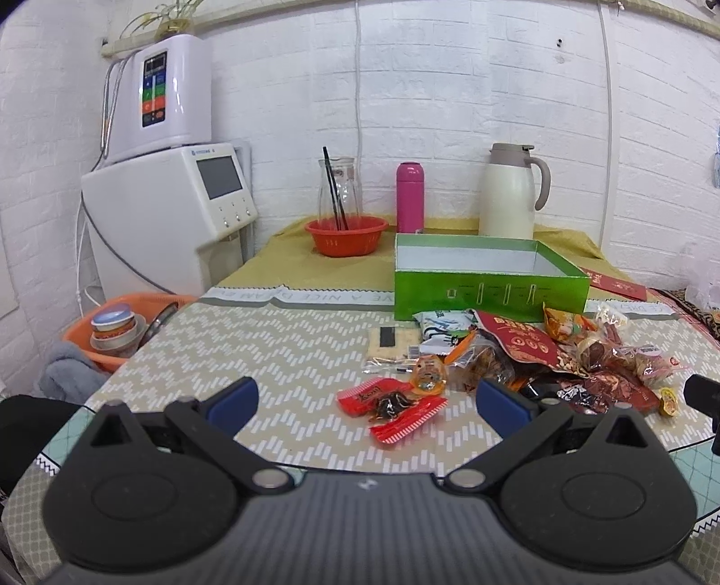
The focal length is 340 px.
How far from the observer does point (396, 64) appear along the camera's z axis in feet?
2.187

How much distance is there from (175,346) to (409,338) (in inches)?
11.73

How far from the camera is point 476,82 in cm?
66.2

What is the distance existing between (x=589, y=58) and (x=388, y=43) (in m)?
0.544

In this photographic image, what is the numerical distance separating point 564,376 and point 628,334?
7.78 inches

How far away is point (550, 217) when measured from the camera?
0.774 m

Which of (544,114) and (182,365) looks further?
(544,114)

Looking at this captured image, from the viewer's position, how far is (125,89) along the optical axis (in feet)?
1.718

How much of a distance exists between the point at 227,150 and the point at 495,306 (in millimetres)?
725

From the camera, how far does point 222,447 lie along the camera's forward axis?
0.066 meters

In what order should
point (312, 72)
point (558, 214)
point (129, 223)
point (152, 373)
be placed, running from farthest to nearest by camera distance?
point (558, 214)
point (312, 72)
point (129, 223)
point (152, 373)

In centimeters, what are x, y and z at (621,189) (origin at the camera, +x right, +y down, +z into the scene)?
(69.4, -30.4, 70.1)

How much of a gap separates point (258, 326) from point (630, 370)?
0.463 meters

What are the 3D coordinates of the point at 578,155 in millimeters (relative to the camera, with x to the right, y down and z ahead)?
(540, -373, 694)

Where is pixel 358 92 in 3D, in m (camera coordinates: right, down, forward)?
(-0.030, -0.504, 0.707)

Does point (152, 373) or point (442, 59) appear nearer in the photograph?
point (152, 373)

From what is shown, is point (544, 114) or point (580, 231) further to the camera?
point (580, 231)

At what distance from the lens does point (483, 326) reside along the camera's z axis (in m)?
0.336

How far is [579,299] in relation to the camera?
0.410 metres

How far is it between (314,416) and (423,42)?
0.827 metres

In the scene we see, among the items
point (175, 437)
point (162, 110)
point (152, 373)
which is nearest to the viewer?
point (175, 437)

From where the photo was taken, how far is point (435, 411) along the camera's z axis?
10.11 inches

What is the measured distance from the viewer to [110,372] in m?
0.459
